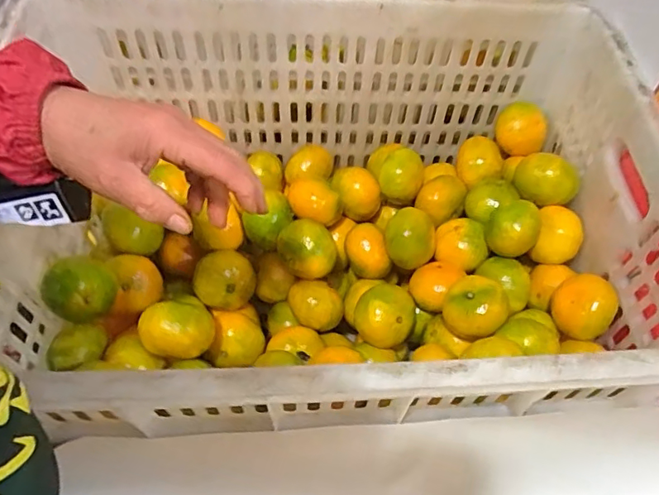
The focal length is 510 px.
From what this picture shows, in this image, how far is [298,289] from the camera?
0.567 meters

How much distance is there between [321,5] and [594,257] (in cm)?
39.1

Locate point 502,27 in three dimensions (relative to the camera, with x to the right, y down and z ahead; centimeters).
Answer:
(19.2, -23.9, 57.1)

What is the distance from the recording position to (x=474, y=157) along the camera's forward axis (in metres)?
0.621

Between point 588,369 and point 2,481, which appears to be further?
point 588,369

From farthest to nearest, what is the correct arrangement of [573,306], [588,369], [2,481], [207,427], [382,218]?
[382,218] → [573,306] → [207,427] → [588,369] → [2,481]

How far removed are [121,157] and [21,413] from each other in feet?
0.515

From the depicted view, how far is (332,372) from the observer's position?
1.025ft

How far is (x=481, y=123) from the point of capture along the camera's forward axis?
683 mm

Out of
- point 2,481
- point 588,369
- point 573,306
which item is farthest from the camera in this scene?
point 573,306

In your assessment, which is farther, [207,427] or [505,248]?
[505,248]

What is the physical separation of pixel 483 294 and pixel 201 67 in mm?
396

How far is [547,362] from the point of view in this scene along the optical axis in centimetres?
31.6

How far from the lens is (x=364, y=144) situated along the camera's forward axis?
720 millimetres

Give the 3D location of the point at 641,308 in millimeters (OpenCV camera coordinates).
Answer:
(299, 59, 472)

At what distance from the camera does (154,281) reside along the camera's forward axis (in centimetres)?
58.3

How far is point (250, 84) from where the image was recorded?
0.620 meters

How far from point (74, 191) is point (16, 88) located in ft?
0.232

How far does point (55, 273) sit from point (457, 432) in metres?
0.386

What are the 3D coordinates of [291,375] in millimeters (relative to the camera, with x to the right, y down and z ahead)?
(-22, 77, 306)

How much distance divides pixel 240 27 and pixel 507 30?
29.0 cm

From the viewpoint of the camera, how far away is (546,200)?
0.565m

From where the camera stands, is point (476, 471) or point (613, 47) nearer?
point (476, 471)
